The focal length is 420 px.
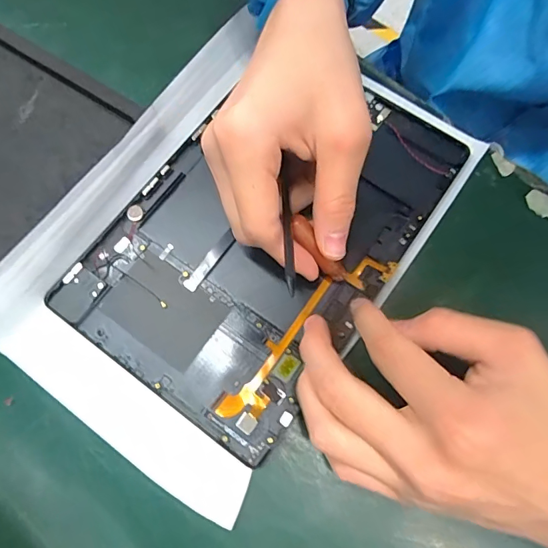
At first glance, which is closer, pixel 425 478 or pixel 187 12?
pixel 425 478

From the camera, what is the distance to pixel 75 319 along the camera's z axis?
245 millimetres

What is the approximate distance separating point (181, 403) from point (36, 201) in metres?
0.152

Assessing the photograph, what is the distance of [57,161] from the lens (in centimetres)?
27.1

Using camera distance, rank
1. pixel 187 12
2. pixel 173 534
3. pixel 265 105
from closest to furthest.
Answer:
pixel 265 105 → pixel 173 534 → pixel 187 12

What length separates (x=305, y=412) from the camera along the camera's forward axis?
204 millimetres

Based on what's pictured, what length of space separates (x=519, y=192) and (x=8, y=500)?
1.135 feet

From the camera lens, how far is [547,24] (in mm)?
231

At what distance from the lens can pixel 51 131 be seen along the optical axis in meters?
0.277

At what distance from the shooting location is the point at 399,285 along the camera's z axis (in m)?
0.256

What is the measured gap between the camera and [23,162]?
0.268m

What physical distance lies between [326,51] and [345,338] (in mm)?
151

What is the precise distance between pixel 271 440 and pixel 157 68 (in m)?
0.263

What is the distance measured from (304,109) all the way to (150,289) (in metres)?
0.134

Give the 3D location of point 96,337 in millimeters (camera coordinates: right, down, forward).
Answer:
(-102, 37, 244)

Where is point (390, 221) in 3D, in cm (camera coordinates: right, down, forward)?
(7.4, -3.4, 26.9)

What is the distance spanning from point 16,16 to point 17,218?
168 mm

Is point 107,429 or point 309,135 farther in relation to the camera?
point 107,429

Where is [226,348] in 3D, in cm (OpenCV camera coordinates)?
(-2.7, 4.3, 24.4)

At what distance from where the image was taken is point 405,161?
27.9 centimetres

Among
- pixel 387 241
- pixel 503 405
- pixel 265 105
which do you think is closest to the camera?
pixel 503 405

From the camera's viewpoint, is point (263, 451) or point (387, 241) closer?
point (263, 451)

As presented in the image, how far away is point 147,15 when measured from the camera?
0.318 meters
